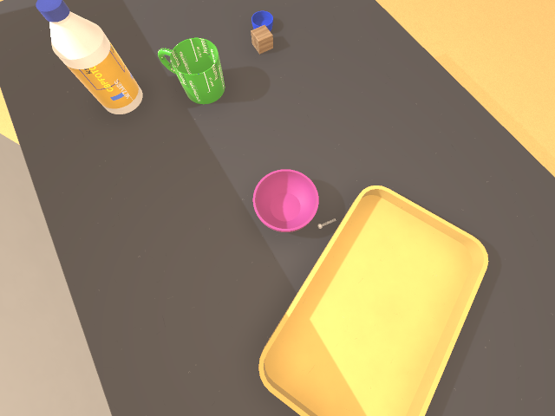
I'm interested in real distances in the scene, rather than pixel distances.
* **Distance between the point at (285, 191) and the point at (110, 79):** 30.8 centimeters
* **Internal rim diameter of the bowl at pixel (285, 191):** 8.5 centimeters
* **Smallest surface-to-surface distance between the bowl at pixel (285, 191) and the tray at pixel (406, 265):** 3.6 centimeters
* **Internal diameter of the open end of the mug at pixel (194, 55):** 7.1 centimeters
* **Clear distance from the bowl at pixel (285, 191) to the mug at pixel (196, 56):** 18.1 centimeters
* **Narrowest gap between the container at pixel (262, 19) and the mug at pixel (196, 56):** 11.9 centimeters
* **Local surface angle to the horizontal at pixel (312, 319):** 0 deg
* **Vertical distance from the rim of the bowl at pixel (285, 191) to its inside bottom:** 3.3 centimeters
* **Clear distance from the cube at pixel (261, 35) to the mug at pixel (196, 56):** 8.5 centimeters
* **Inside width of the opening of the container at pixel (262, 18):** 3.8 centimeters
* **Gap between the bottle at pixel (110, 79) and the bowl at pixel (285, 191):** 26.7 centimeters
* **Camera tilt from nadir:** 19 deg
